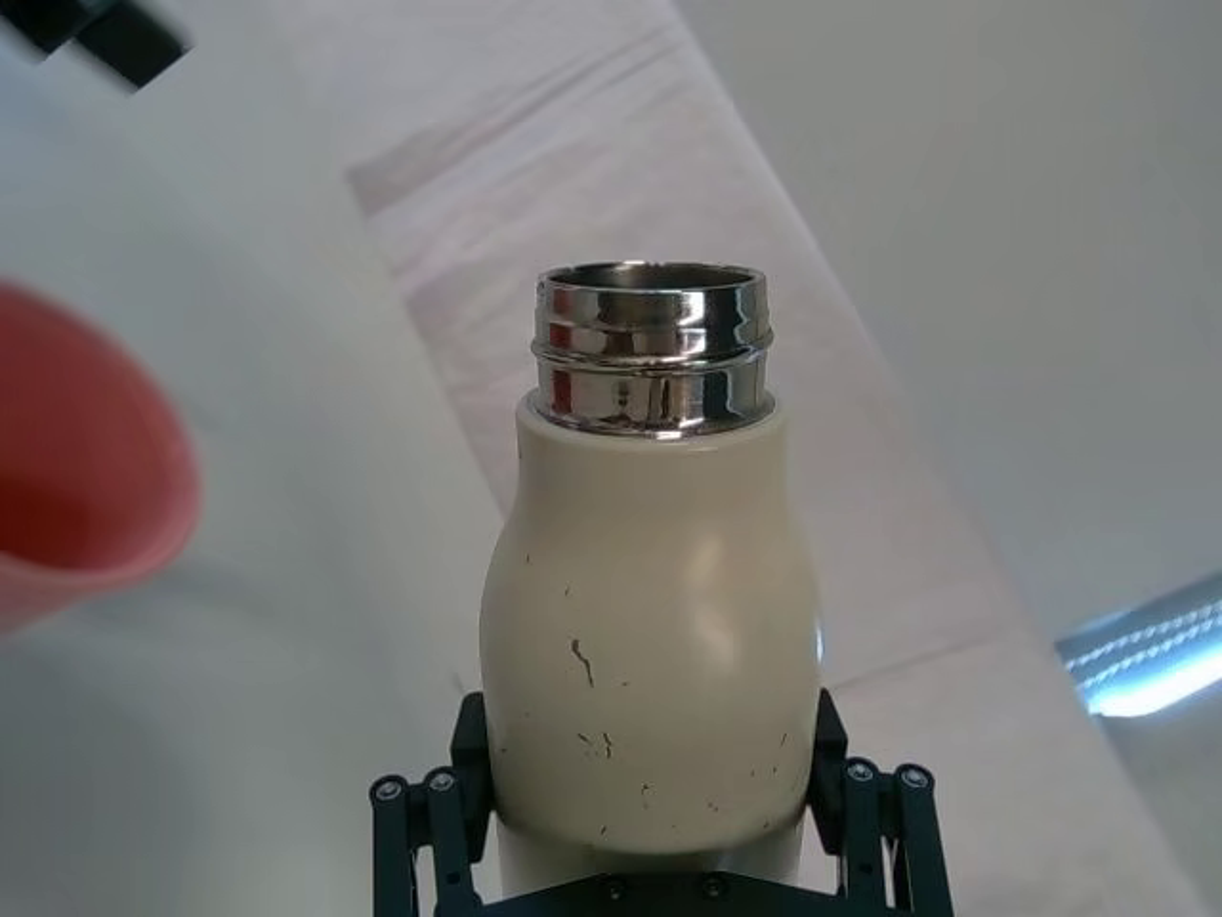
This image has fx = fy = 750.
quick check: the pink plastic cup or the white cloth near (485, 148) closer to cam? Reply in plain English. It's the pink plastic cup.
